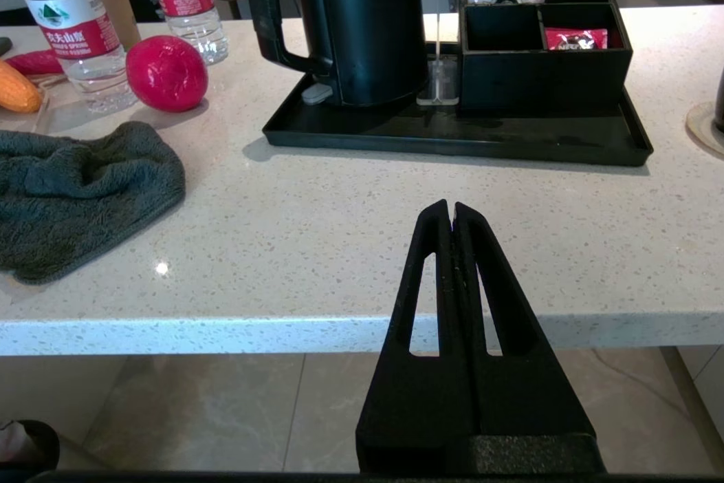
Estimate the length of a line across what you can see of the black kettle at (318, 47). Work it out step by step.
Physical span ≈ 16.7 cm
Edges: (260, 47), (425, 47)
Apparent span = 425 - 260 = 165 px
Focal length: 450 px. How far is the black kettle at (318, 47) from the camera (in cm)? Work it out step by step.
Distance from the camera = focal length × physical span / apparent span = 450 × 16.7 / 165 = 45.5 cm
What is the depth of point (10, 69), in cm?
51.8
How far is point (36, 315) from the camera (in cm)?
30.5
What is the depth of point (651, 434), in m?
1.063
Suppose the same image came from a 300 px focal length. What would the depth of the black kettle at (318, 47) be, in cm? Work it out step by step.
Distance from the camera = focal length × physical span / apparent span = 300 × 16.7 / 165 = 30.4 cm
